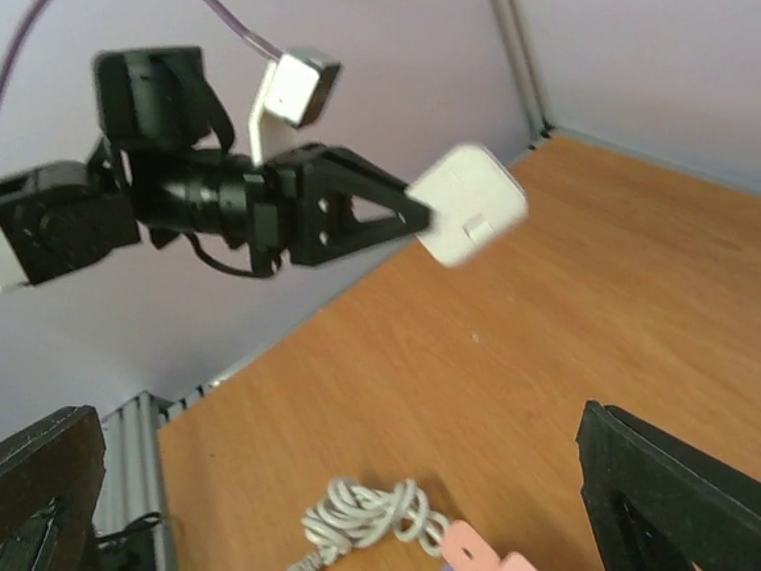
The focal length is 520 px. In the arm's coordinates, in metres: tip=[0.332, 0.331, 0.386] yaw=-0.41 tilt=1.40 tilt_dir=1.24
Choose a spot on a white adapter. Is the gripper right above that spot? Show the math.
White adapter: at (475, 198)
Spot straight below the gripper: below the picture
Error right in the picture ≈ 0.042 m
Error up in the picture ≈ 0.208 m
Picture right, in the arm's axes = (cos(yaw), sin(yaw)) = (cos(-0.41), sin(-0.41)) = (0.917, -0.399)
Picture up, in the arm's axes = (-sin(yaw), cos(yaw)) = (0.399, 0.917)
Move = error right × picture right + error up × picture up = 0.042 × (0.917, -0.399) + 0.208 × (0.399, 0.917) = (0.122, 0.174) m
New position = tip + move = (0.332, 0.331) + (0.122, 0.174) = (0.454, 0.505) m
Distance to move = √(0.122² + 0.174²) = 0.213 m
Lined up (within 0.02 m)? 0.213 ≥ 0.02, so no
